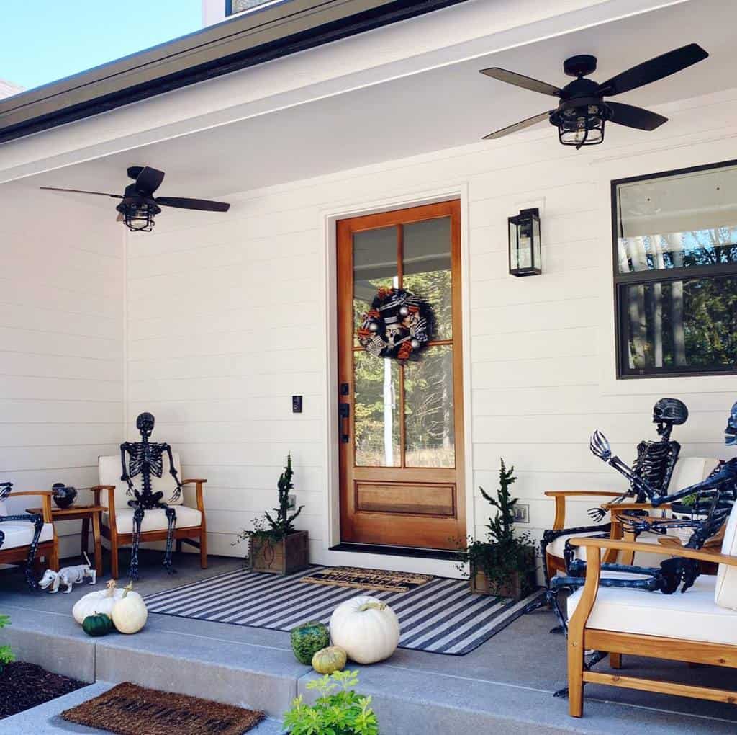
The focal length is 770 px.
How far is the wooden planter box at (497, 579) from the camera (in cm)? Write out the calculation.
Opposite edges: (470, 574), (534, 574)
True size ≈ 36.9 cm
Size in pixels = 534 - 470 = 64 px
Distance = focal length · true size / size in pixels = 770 · 36.9 / 64 = 444.0 cm
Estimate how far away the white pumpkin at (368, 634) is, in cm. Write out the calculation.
Opposite edges: (329, 629), (400, 629)
True size ≈ 28.9 cm
Size in pixels = 400 - 329 = 71 px
Distance = focal length · true size / size in pixels = 770 · 28.9 / 71 = 313.4 cm
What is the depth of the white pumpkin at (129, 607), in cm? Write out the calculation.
Opposite edges: (129, 585), (129, 634)
True size ≈ 23.6 cm
Size in pixels = 634 - 585 = 49 px
Distance = focal length · true size / size in pixels = 770 · 23.6 / 49 = 370.9 cm
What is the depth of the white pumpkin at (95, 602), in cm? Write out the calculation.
Opposite edges: (74, 619), (124, 589)
True size ≈ 28.7 cm
Size in pixels = √((124 - 74)² + (619 - 589)²) = 58 px
Distance = focal length · true size / size in pixels = 770 · 28.7 / 58 = 381.0 cm
